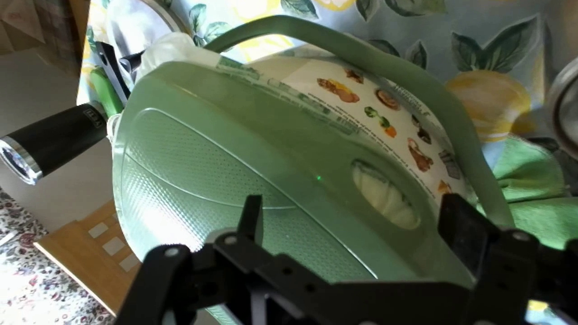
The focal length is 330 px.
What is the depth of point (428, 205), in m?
0.17
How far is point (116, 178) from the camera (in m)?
0.23
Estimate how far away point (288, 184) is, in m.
0.15
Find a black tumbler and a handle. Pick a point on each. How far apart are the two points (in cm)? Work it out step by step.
Black tumbler: pixel (59, 140), depth ≈ 59.2 cm
Handle: pixel (393, 67), depth ≈ 22.9 cm
Difference in the image plane ≈ 48.4 cm
Depth difference = 59.2 − 22.9 = 36.3 cm
Total distance = √(difference in the image plane² + depth difference²) = √(48.4² + 36.3²) = 60.5 cm
